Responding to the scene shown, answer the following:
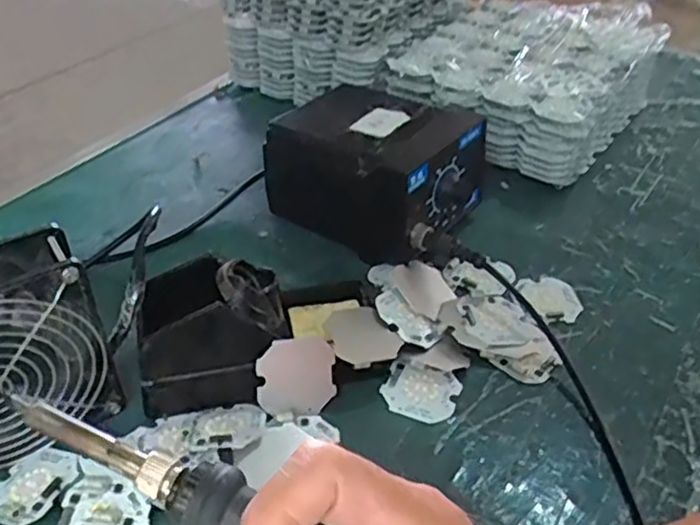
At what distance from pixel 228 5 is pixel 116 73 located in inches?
72.22

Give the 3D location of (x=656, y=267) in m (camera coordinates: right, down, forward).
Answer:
(0.236, 0.004, 0.521)

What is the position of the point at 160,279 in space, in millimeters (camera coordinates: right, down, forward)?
(-120, 11, 427)

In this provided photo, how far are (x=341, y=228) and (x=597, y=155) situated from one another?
0.933 feet

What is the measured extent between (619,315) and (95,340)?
1.154 ft

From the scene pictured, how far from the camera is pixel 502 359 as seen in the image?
44.4cm

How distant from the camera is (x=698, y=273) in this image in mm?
520

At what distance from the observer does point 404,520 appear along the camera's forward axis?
0.624ft

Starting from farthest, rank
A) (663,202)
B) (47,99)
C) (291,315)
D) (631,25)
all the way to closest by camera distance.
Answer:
(47,99) → (631,25) → (663,202) → (291,315)

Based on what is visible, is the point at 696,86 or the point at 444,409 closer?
the point at 444,409

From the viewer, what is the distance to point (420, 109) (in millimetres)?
528

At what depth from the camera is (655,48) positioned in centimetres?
63.5

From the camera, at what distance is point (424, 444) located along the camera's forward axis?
0.40 m

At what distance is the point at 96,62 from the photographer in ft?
7.54

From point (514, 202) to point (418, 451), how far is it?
26.6 cm

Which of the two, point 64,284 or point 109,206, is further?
point 109,206

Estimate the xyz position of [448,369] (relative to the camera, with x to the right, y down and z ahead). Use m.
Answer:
(0.063, 0.069, 0.436)

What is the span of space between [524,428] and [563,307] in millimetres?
115

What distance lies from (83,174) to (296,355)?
0.33m

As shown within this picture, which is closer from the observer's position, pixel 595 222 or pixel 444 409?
pixel 444 409

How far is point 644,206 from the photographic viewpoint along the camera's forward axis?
586mm

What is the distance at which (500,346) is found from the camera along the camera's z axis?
17.58 inches

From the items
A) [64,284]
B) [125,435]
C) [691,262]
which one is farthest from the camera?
[691,262]
